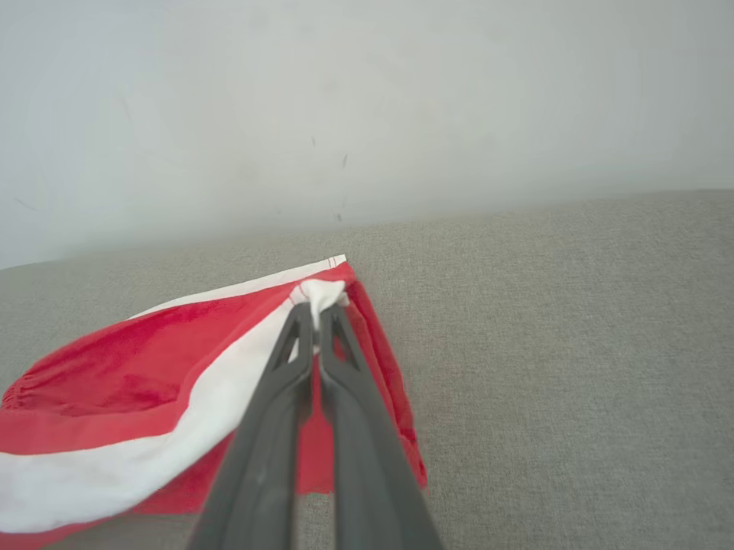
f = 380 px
Operator: What's nearer the camera in this picture, the spot at pixel (131, 105) or the spot at pixel (586, 323)?
Robot: the spot at pixel (586, 323)
Operator: How much distance separates the camera from the spot at pixel (555, 153)?
Robot: approximately 460 millimeters
Operator: whether the spot at pixel (235, 65) is farther from the viewer than the spot at pixel (732, 309)
True or false?
Robot: true
Operator: How far back from the lens is the spot at pixel (462, 96)?
Robot: approximately 415 millimeters
Operator: Need depth of the spot at pixel (649, 278) from the camera.
Robot: approximately 290 millimeters
